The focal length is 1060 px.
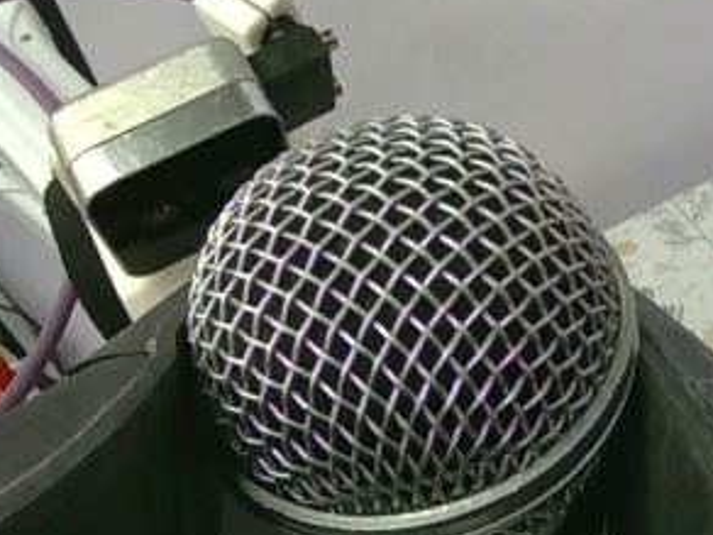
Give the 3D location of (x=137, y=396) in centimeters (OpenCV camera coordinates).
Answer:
(-2.0, 1.2, 10.2)

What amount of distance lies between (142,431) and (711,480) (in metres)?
0.05

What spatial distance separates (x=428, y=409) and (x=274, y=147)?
0.406ft

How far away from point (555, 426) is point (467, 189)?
27mm

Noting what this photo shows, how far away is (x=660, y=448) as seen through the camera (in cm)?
10.8

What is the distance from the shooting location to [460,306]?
4.28 inches

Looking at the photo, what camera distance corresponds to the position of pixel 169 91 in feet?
0.69

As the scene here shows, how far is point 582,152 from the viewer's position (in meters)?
0.81

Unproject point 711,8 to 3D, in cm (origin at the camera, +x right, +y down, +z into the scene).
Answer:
(26.4, -19.2, 75.5)

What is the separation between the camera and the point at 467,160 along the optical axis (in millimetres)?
119

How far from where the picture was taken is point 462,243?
4.38 inches

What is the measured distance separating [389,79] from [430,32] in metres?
0.05

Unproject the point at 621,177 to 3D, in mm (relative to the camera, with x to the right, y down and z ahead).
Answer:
(210, -72, 821)

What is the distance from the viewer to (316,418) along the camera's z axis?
0.11 metres

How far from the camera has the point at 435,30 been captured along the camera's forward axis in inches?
29.86

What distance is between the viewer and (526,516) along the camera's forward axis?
11.2 centimetres

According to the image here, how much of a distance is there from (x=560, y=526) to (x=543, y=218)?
0.114 feet
